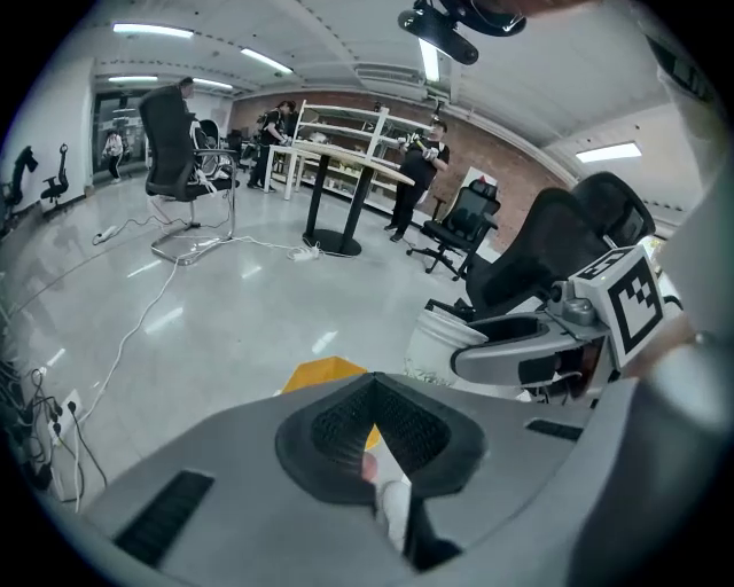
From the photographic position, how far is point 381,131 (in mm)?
2702

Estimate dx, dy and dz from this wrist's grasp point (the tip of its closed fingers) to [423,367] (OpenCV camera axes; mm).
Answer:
(40, 15, 32)

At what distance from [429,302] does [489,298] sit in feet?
1.646

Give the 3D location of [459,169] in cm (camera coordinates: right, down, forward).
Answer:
(185.2, -249.9, 289.3)

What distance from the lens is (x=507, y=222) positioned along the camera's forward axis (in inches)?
117.85

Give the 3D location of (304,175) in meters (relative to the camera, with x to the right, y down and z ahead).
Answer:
(-1.562, -2.766, 3.590)

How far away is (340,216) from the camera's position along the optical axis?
2374mm

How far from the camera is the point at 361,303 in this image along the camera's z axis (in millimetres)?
1051

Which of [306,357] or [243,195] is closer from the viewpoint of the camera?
[306,357]

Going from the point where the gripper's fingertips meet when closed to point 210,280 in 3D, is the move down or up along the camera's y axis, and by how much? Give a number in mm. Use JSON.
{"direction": "up", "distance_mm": 108}

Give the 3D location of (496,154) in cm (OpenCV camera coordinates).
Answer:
(255.4, -274.9, 246.6)

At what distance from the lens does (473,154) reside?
264.5 centimetres

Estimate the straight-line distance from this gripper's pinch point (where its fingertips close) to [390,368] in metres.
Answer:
0.712

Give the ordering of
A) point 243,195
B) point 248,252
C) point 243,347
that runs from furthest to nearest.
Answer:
point 243,195, point 248,252, point 243,347

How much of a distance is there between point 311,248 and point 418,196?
1.633 m

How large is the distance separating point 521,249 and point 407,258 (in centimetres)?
144.1

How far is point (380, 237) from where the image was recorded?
7.206 feet

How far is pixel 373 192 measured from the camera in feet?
11.605

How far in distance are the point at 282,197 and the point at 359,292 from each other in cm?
227.7

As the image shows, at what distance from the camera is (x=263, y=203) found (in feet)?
6.247

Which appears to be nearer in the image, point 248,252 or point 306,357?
point 306,357

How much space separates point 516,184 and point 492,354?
14.556 ft

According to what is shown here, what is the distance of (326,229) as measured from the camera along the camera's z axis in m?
1.772

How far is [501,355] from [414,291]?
130.2cm

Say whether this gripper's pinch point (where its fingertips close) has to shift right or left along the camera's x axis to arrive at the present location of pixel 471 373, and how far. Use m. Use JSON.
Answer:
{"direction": "right", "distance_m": 0.071}

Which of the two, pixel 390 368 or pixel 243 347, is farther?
pixel 390 368

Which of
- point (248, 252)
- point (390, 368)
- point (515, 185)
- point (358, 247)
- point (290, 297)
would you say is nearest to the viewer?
point (390, 368)
